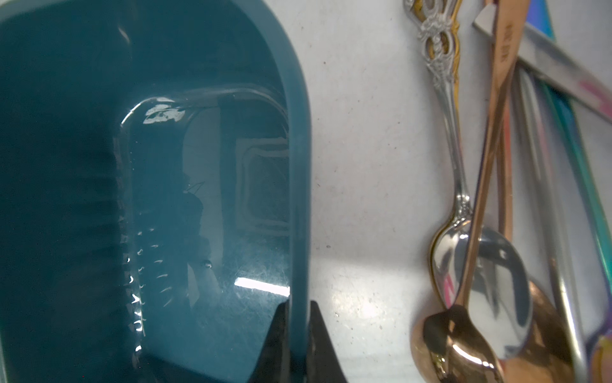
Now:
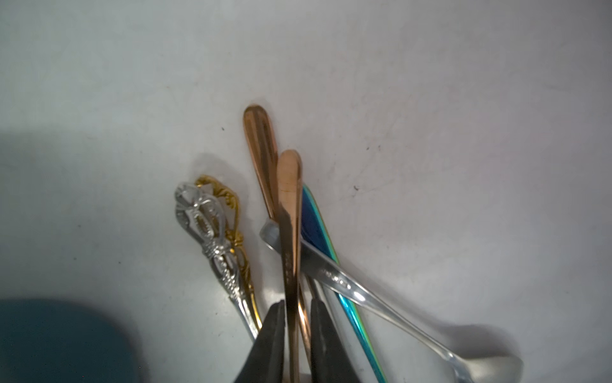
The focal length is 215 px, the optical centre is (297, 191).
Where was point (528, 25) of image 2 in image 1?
out of view
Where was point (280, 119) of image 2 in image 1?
out of view
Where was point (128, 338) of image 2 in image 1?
[311, 140]
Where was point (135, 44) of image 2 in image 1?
out of view
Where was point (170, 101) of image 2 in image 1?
out of view
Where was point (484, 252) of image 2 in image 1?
out of view
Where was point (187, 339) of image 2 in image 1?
[363, 149]
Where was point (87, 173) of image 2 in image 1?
out of view
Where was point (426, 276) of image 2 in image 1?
out of view
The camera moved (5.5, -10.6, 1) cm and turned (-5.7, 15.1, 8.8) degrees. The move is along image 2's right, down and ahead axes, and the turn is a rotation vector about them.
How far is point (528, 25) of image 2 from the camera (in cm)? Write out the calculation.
In image 1: out of view, so can't triangulate
Estimated depth ≈ 8.3 cm
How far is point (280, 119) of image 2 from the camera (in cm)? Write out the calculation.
In image 1: out of view, so can't triangulate
Estimated depth ≈ 8.7 cm
